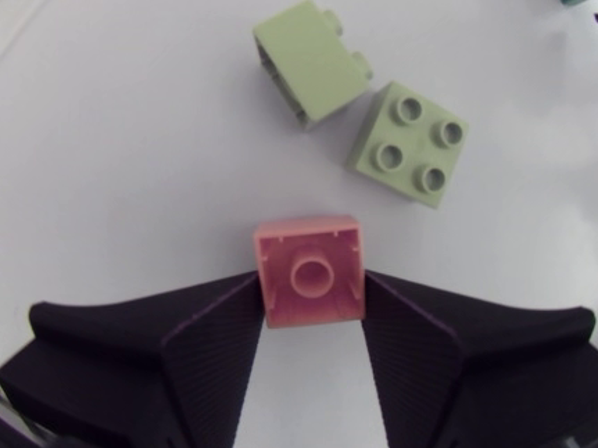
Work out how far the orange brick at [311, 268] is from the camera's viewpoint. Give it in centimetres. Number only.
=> 9.3
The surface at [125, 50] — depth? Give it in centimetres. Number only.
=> 9.9
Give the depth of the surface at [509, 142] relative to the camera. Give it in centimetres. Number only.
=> 11.1
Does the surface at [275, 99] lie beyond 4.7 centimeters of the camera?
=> Yes.
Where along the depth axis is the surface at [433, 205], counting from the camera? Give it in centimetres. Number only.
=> 9.4
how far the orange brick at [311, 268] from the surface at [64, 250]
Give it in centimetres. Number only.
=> 11.1
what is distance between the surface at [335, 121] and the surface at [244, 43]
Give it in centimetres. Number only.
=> 4.5
